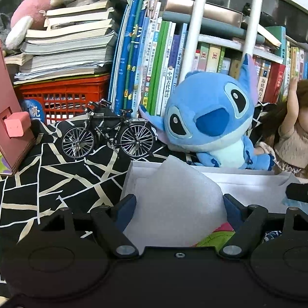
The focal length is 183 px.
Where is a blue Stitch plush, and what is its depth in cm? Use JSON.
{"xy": [213, 124], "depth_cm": 24.2}
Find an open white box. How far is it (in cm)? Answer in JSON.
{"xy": [249, 187], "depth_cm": 28.9}
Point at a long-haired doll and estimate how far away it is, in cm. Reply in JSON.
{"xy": [305, 136], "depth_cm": 30.2}
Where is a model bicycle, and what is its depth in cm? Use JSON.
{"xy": [108, 134], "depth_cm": 31.6}
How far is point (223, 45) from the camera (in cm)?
30.7
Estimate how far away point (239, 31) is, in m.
0.292
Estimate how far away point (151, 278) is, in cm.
4.6
